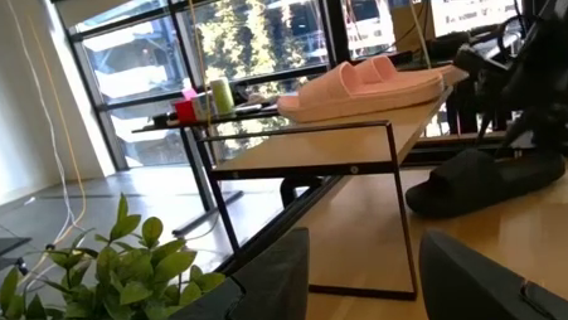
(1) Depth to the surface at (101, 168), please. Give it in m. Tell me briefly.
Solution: Estimated at 4.39 m.
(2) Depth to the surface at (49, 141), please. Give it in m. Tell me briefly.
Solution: Estimated at 4.13 m.
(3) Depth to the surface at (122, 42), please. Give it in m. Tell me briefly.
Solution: Estimated at 3.98 m.
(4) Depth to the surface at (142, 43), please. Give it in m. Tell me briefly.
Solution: Estimated at 3.88 m.
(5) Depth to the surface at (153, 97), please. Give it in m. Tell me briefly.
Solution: Estimated at 3.99 m.
